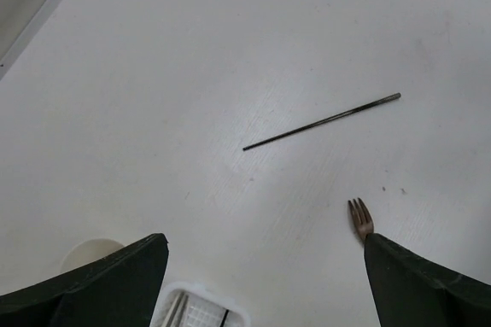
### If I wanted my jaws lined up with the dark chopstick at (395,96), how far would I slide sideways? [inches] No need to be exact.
right: 7 in

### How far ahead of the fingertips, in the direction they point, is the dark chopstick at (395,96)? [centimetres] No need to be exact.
about 32 cm

